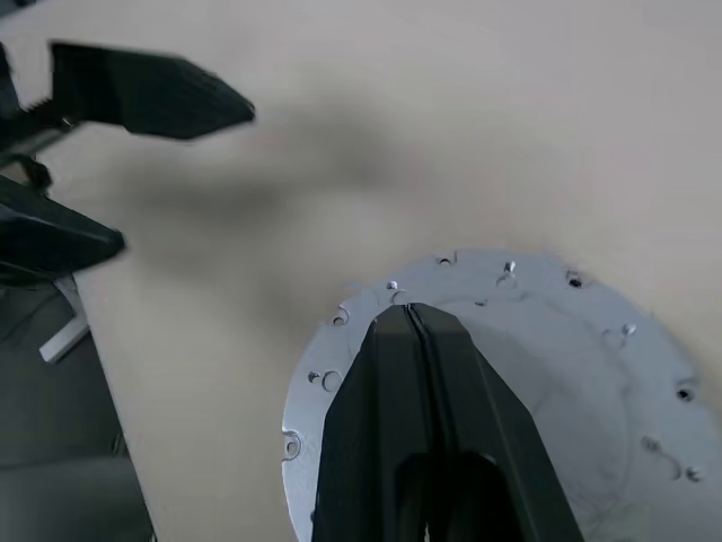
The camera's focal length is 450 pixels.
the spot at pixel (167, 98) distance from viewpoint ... 14.1 cm.
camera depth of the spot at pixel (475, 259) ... 11.4 cm.
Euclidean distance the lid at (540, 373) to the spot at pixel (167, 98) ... 13.4 cm.
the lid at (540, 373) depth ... 9.5 cm.
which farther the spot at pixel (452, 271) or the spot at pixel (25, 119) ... The spot at pixel (25, 119).
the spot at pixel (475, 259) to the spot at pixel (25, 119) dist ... 15.2 cm.
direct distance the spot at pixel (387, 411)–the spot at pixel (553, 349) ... 5.4 cm.
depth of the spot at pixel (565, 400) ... 9.1 cm.
